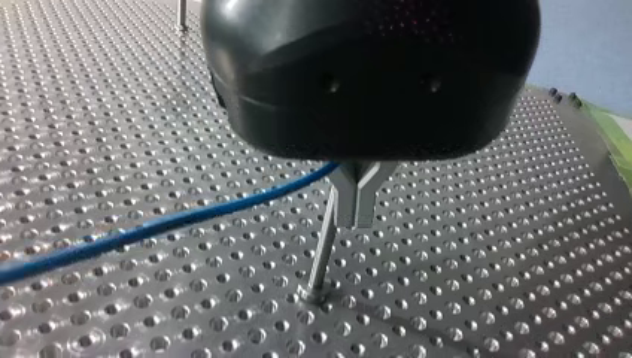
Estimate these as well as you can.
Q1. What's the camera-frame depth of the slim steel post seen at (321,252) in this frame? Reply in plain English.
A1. The camera sees the slim steel post seen at (321,252) at a depth of 23.6 centimeters.

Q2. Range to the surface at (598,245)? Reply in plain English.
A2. The depth of the surface at (598,245) is 35.2 centimeters.

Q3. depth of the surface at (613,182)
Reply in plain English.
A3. Along the camera's viewing axis, the surface at (613,182) is 45.7 centimeters out.

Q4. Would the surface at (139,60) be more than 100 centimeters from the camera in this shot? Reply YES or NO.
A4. NO

